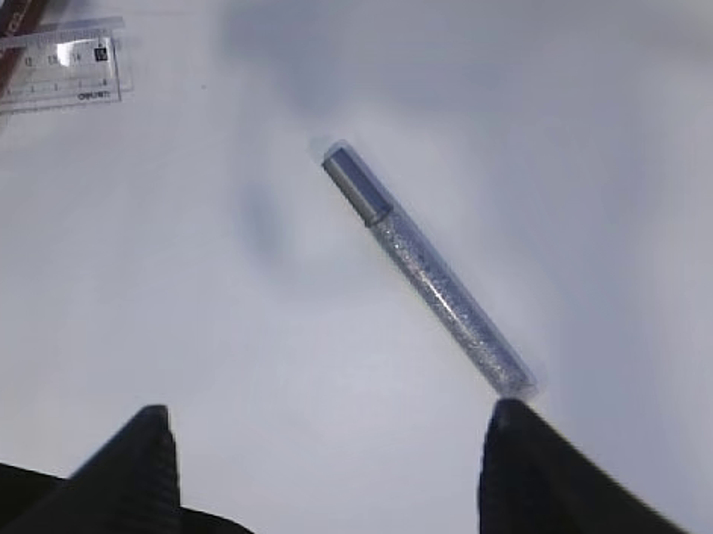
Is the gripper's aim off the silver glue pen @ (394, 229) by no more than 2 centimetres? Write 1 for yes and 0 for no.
0
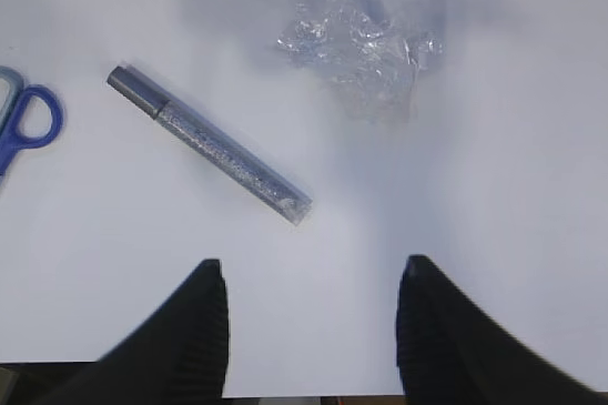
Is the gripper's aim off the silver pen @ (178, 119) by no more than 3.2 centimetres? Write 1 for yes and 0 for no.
0
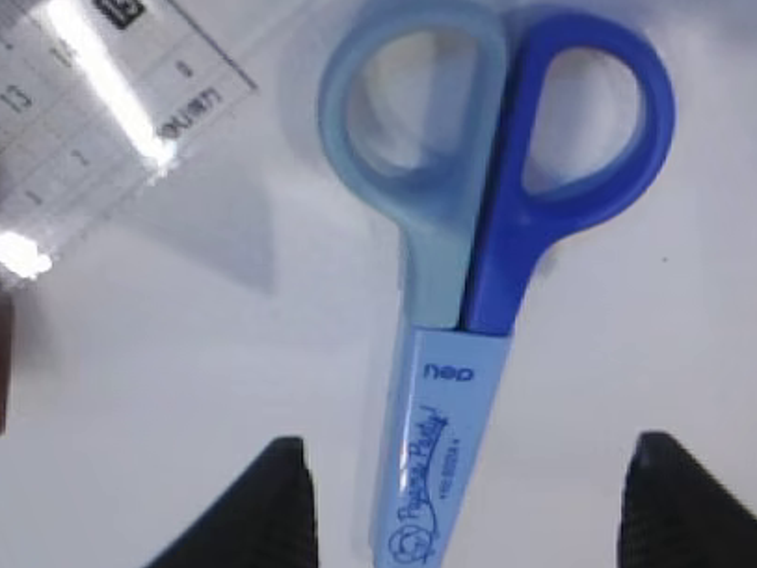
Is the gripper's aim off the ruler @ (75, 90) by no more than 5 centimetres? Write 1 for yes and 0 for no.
0
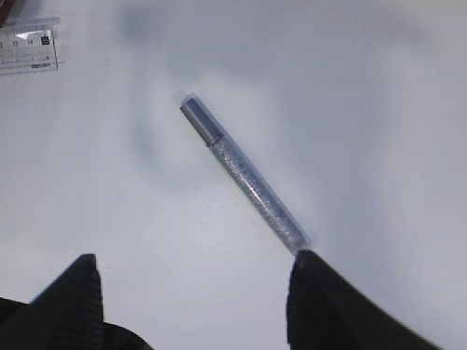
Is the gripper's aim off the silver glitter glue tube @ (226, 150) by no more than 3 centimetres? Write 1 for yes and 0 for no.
0
